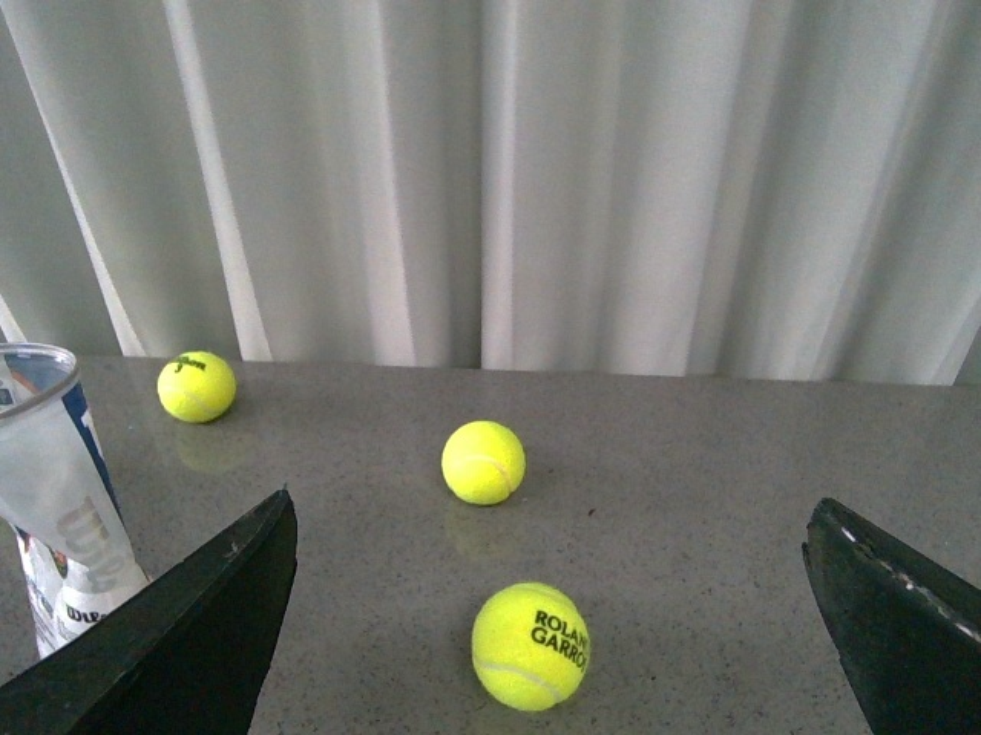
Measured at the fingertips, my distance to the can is 24.4 cm.
